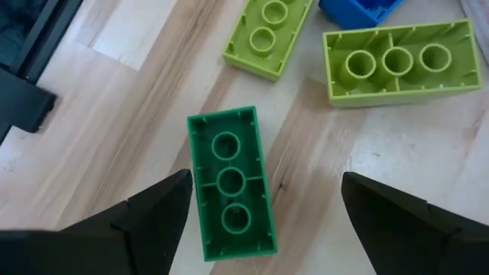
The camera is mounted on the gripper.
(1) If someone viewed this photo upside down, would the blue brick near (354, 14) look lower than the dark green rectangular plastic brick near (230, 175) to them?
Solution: yes
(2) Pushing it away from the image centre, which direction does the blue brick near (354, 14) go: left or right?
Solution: right
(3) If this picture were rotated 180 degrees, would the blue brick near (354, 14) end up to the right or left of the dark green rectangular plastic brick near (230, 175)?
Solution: left
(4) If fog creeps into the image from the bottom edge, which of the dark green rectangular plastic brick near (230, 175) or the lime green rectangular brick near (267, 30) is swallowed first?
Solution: the dark green rectangular plastic brick
